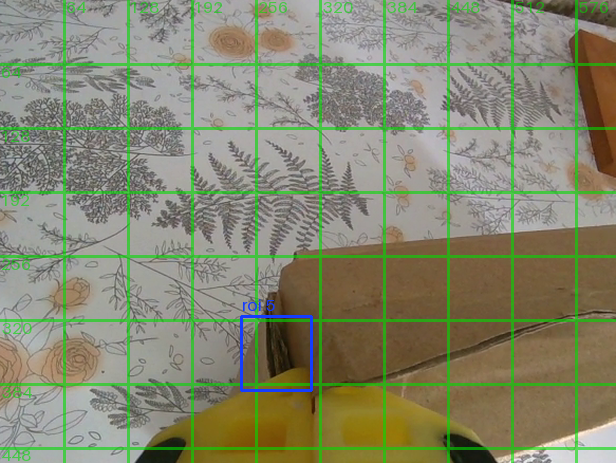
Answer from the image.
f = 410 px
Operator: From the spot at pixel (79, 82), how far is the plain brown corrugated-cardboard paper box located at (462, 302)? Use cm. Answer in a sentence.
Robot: It comes to 31.5 centimetres.
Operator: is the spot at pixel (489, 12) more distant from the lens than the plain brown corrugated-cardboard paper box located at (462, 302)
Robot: yes
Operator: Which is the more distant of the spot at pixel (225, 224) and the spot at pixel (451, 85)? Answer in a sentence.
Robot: The farther one is the spot at pixel (451, 85).
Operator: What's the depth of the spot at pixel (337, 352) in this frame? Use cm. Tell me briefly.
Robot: 8.7 centimetres, roughly.
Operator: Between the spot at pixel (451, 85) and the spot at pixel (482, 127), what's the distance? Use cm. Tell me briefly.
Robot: approx 5.6 centimetres
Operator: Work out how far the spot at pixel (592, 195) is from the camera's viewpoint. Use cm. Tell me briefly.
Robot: Roughly 40.4 centimetres from the viewpoint.
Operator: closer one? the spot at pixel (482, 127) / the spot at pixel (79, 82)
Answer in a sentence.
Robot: The spot at pixel (79, 82) is in front.
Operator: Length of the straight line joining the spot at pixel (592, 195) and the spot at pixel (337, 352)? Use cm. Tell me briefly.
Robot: Looks like 42.4 centimetres.
